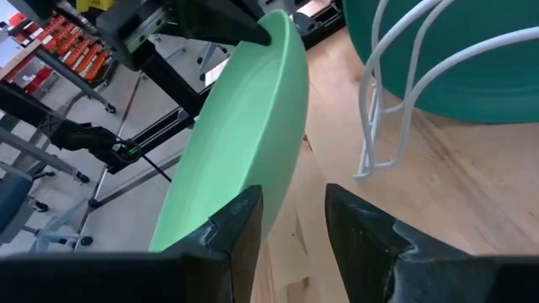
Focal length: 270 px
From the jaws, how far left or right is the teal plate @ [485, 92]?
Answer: It's 20.0 cm right.
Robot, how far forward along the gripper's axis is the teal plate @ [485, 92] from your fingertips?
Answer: Around 16.8 cm to go.
